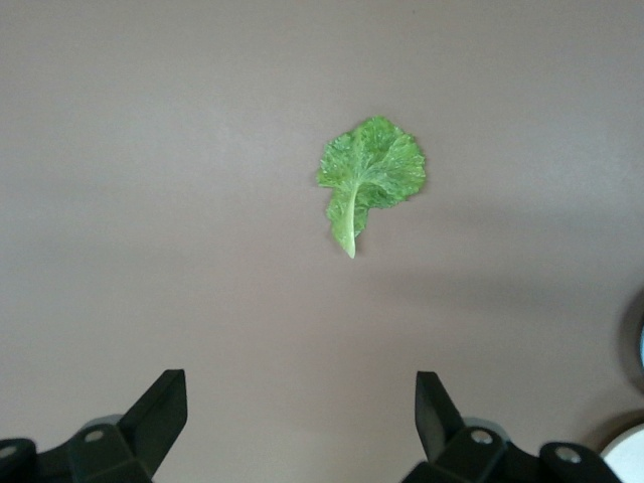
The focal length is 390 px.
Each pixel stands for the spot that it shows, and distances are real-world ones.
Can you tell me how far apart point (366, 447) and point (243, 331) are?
24.7cm

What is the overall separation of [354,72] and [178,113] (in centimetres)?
23.3

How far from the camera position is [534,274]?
1.629 ft

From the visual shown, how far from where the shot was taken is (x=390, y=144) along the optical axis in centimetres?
47.5

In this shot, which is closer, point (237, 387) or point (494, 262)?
point (494, 262)

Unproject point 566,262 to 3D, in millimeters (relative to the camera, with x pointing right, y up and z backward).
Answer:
(305, -21, -490)

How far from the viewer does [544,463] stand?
9.6 cm

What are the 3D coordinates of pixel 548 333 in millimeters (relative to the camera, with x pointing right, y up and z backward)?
(294, -115, -508)

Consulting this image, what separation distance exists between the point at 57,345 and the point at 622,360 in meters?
0.799

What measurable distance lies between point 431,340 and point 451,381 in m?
0.066

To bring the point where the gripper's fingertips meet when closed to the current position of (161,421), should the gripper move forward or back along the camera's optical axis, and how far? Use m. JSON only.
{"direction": "back", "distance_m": 0.035}

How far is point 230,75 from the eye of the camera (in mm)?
492

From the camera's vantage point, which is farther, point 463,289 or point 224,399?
point 224,399

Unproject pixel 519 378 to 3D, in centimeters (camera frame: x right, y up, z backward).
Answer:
(26.3, -18.0, -52.3)

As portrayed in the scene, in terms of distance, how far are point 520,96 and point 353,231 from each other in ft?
0.841

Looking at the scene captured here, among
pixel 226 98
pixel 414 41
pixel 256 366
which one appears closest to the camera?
pixel 414 41

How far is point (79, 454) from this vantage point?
100 mm

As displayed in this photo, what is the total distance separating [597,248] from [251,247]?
1.452 feet

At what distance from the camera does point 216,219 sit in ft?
1.730

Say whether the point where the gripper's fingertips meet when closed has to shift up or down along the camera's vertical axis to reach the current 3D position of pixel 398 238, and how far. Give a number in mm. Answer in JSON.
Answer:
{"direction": "up", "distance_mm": 71}

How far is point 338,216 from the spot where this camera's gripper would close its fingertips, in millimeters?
352

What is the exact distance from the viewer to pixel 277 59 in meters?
0.483

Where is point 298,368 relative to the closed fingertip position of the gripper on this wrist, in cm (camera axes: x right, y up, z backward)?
(-2.8, -11.2, -39.0)

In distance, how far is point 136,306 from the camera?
563 millimetres

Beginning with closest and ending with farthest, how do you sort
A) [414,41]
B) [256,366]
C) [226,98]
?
1. [414,41]
2. [226,98]
3. [256,366]

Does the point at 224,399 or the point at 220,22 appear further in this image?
the point at 224,399

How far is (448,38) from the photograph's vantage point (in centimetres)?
45.9
